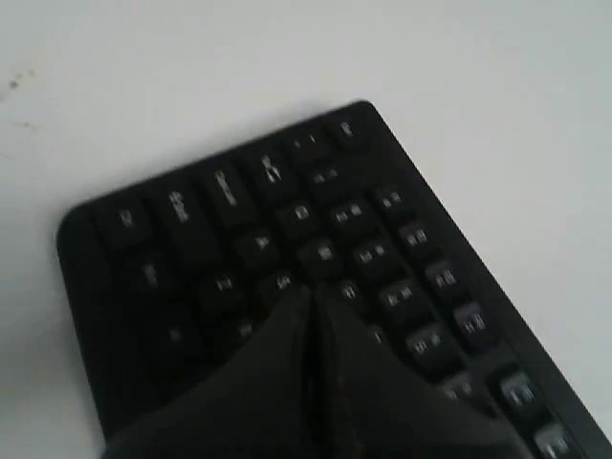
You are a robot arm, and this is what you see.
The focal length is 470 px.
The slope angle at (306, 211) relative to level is 6°.
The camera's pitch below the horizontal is 67°.
